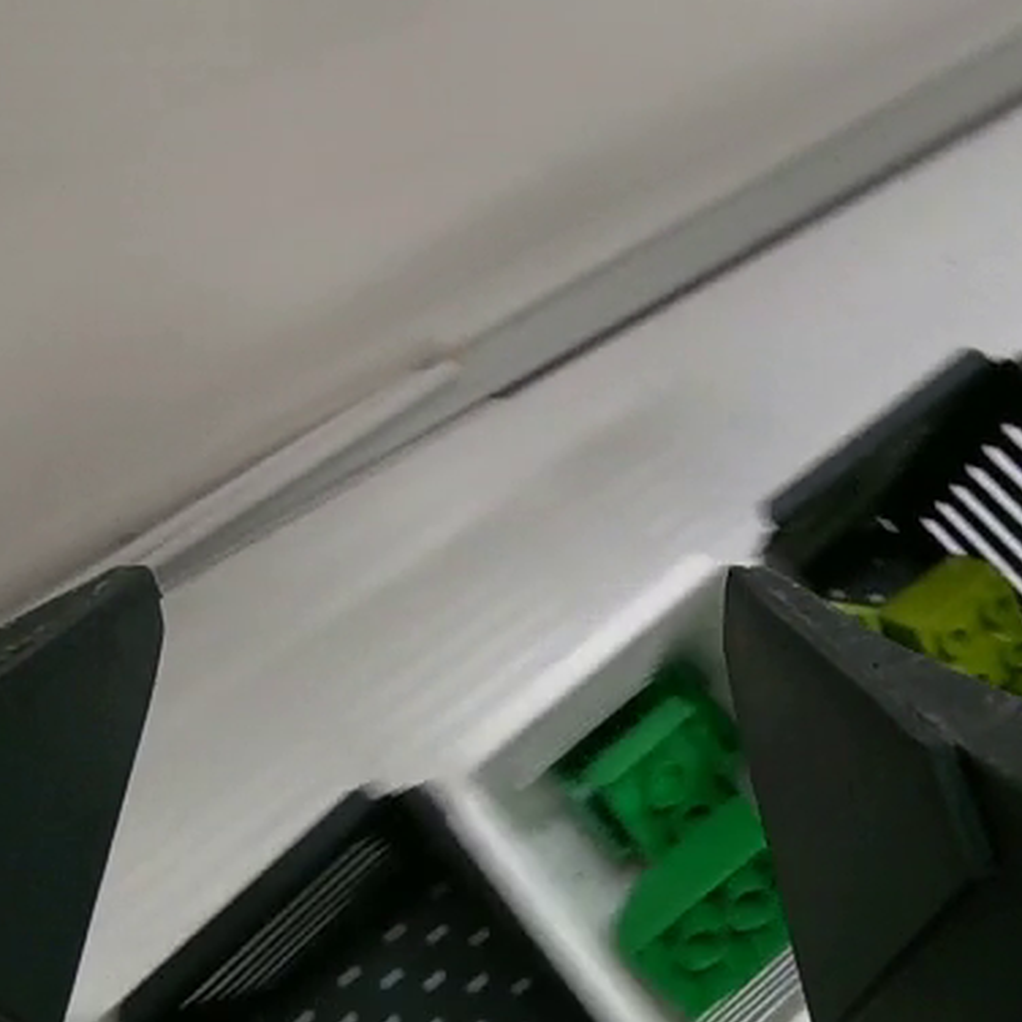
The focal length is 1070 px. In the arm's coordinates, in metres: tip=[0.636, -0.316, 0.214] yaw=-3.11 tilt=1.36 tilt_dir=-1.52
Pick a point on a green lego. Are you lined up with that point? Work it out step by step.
Green lego: at (699, 925)
Spot straight below the gripper: (474, 725)
Gap right in the picture ~ 0.051 m
Gap up in the picture ~ -0.036 m
Picture right, in the arm's axes = (cos(yaw), sin(yaw)) = (cos(-3.11), sin(-3.11)) = (-1.000, -0.032)
Picture up, in the arm's axes = (-sin(yaw), cos(yaw)) = (0.032, -1.000)
Move = gap right * picture right + gap up * picture up = 0.051 * (-1.000, -0.032) + (-0.036) * (0.032, -1.000) = (-0.052, 0.034) m
Goal = tip + move = (0.636, -0.316) + (-0.052, 0.034) = (0.584, -0.282) m
Length of the move = sqrt((-0.052)**2 + 0.034**2) = 0.062 m
Lined up (within 0.02 m)? 0.062 >= 0.02, so no
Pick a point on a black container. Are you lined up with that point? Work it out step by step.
Black container: at (996, 463)
Spot straight below the gripper: (474, 725)
Gap right in the picture ~ 0.133 m
Gap up in the picture ~ 0.072 m
Picture right, in the arm's axes = (cos(yaw), sin(yaw)) = (cos(-3.11), sin(-3.11)) = (-1.000, -0.032)
Picture up, in the arm's axes = (-sin(yaw), cos(yaw)) = (0.032, -1.000)
Move = gap right * picture right + gap up * picture up = 0.133 * (-1.000, -0.032) + 0.072 * (0.032, -1.000) = (-0.131, -0.076) m
Goal = tip + move = (0.636, -0.316) + (-0.131, -0.076) = (0.505, -0.392) m
Length of the move = sqrt((-0.131)**2 + (-0.076)**2) = 0.151 m
Lined up (within 0.02 m)? 0.151 >= 0.02, so no
